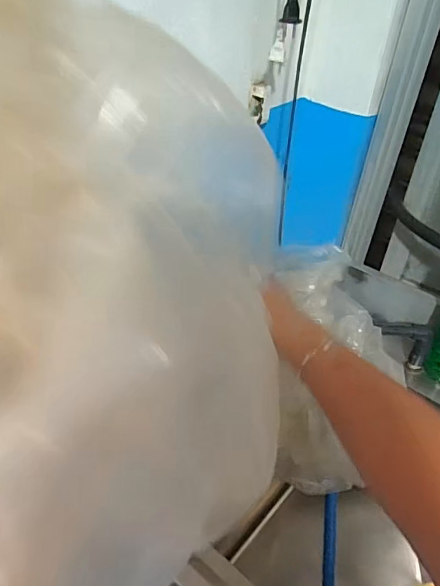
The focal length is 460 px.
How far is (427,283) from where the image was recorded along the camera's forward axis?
0.951 metres

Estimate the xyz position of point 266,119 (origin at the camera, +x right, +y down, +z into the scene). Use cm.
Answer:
(7.6, -28.4, 74.7)

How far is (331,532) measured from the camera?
746 mm

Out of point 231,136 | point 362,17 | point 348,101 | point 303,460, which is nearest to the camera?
point 231,136

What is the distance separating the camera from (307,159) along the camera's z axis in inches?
35.65

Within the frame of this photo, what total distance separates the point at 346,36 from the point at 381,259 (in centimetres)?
45.1

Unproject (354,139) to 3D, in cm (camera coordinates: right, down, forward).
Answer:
(24.5, -27.9, 82.7)

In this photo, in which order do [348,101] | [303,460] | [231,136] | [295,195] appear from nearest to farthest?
[231,136]
[303,460]
[348,101]
[295,195]

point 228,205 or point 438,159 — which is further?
point 438,159

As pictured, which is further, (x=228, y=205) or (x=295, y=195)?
(x=295, y=195)

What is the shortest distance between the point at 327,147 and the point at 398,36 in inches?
8.23

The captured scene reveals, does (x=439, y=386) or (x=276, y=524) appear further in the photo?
(x=276, y=524)

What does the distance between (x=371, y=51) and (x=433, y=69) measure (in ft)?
0.475

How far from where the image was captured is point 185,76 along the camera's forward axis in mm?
232

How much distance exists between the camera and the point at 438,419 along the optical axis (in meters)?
0.298

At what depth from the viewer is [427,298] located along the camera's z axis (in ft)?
2.677

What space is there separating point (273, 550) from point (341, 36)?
0.987 meters

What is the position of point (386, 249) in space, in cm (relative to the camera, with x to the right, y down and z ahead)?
(35.9, -9.3, 98.0)

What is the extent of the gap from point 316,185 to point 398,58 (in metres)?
0.260

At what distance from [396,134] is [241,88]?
0.319 m

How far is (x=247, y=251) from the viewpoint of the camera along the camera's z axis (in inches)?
10.71

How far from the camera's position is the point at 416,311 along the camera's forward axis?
2.763ft

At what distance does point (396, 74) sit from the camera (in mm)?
763
